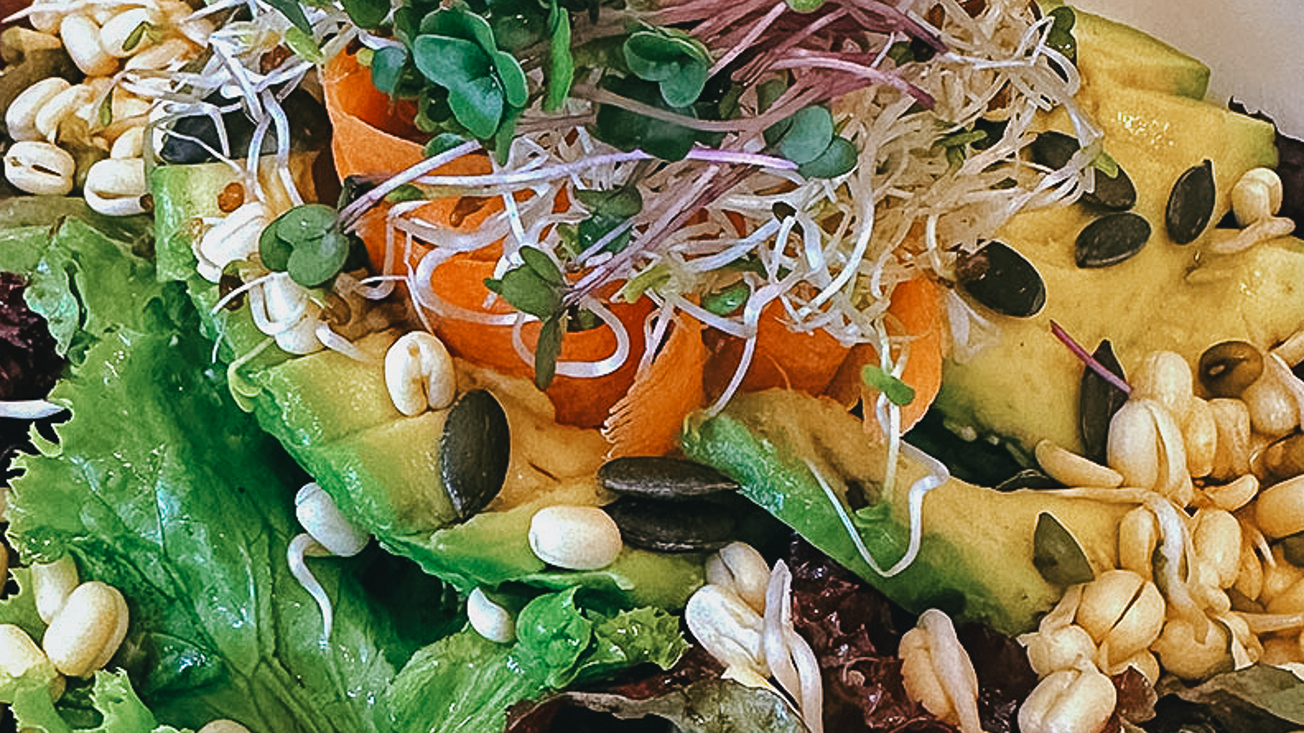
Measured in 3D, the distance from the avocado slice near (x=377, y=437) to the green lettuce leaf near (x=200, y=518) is 26 millimetres.
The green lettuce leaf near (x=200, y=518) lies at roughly 309 millimetres from the camera.
